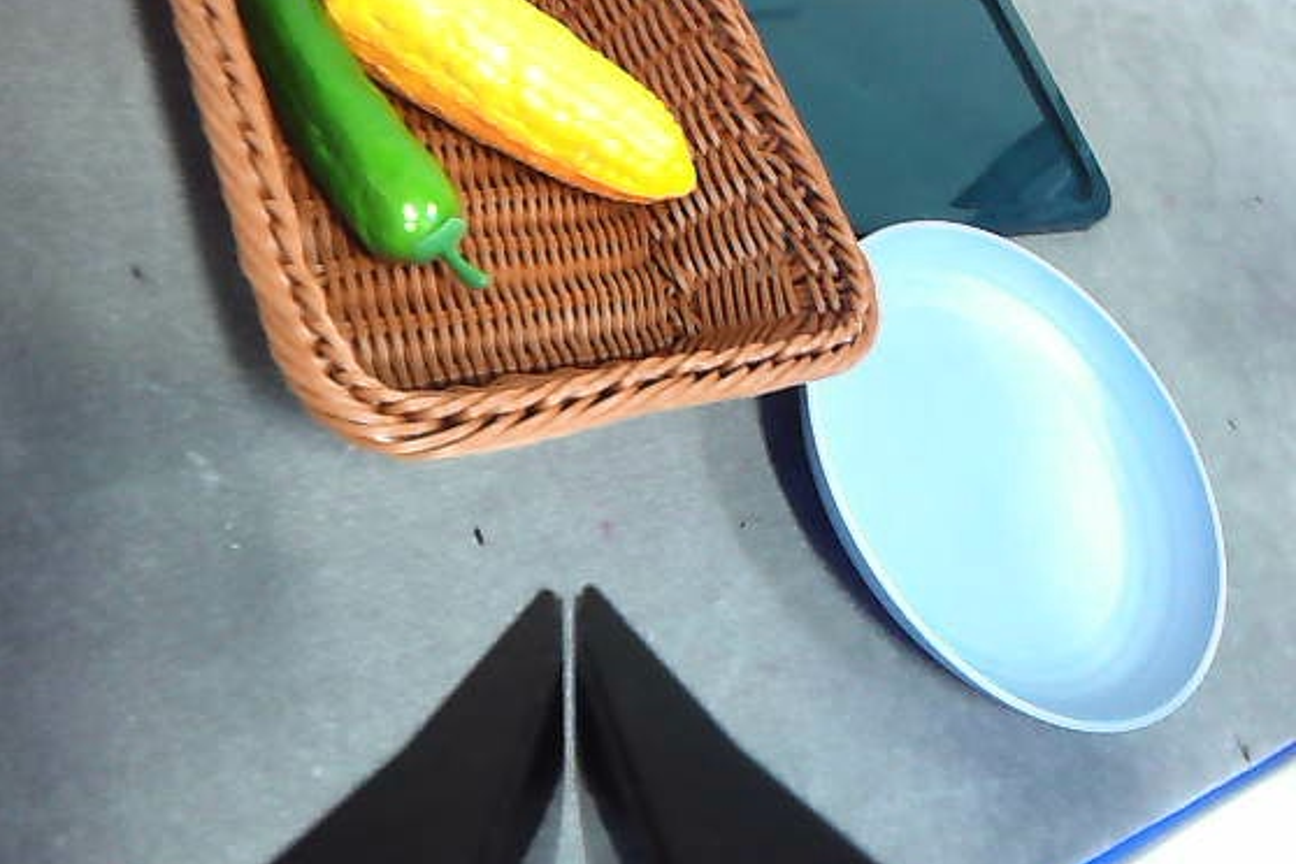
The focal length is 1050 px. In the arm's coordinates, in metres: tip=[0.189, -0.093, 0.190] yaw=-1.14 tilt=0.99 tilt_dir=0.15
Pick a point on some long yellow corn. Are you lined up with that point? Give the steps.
Long yellow corn: pixel (505, 59)
Going straight down, the gripper lands at: (299, 845)
Error right in the image ≈ 0.020 m
Error up in the image ≈ 0.216 m
Image right, in the arm's axes = (cos(yaw), sin(yaw)) = (cos(-1.14), sin(-1.14)) = (0.418, -0.909)
Image up, in the arm's axes = (-sin(yaw), cos(yaw)) = (0.909, 0.418)
Move = error right × image right + error up × image up = 0.020 × (0.418, -0.909) + 0.216 × (0.909, 0.418) = (0.205, 0.072) m
Goal = tip + move = (0.189, -0.093) + (0.205, 0.072) = (0.394, -0.021) m
Distance to move = √(0.205² + 0.072²) = 0.217 m
Lined up (within 0.02 m)? 0.217 ≥ 0.02, so no
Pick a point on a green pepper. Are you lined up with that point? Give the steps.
Green pepper: pixel (351, 108)
Going straight down, the gripper lands at: (299, 845)
Error right in the image ≈ -0.022 m (measured in the arm's xy plane; from this camera angle, the point appears right of the landing spot)
Error up in the image ≈ 0.189 m
Image right, in the arm's axes = (cos(yaw), sin(yaw)) = (cos(-1.14), sin(-1.14)) = (0.418, -0.909)
Image up, in the arm's axes = (-sin(yaw), cos(yaw)) = (0.909, 0.418)
Move = error right × image right + error up × image up = -0.022 × (0.418, -0.909) + 0.189 × (0.909, 0.418) = (0.163, 0.099) m
Goal = tip + move = (0.189, -0.093) + (0.163, 0.099) = (0.352, 0.006) m
Distance to move = √(0.163² + 0.099²) = 0.191 m
Lined up (within 0.02 m)? 0.191 ≥ 0.02, so no
